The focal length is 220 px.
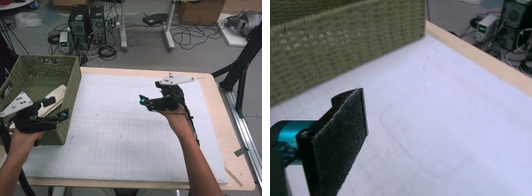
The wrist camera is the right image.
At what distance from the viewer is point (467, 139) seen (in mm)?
303

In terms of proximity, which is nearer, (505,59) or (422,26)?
(422,26)

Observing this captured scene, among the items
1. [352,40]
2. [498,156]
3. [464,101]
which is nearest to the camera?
[498,156]

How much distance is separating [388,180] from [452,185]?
0.260ft

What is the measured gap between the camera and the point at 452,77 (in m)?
0.400

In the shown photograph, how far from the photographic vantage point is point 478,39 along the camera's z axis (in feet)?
5.276

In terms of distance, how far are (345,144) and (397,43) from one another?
40.3 centimetres

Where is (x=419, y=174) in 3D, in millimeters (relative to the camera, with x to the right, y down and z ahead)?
(25, 96, 274)

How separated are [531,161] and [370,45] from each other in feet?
1.098

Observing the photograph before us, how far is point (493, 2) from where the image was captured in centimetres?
221.1

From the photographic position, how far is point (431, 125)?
0.326m

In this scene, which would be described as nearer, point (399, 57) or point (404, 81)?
point (404, 81)

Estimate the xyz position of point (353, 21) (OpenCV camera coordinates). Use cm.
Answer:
(-7.9, -12.9, 37.2)

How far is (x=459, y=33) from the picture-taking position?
1.796 metres

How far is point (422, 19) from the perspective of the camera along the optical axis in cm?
46.7

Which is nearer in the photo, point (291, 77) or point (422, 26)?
point (291, 77)

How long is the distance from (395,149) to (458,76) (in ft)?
0.621

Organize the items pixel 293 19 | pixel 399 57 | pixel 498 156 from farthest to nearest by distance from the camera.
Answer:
pixel 293 19, pixel 399 57, pixel 498 156

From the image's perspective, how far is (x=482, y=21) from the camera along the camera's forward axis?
62.20 inches

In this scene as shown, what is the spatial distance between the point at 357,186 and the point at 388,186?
0.121 feet

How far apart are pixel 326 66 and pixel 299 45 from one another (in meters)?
0.059

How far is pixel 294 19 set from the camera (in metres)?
0.562

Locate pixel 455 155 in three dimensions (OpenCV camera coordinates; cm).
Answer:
(7.5, 7.8, 28.8)
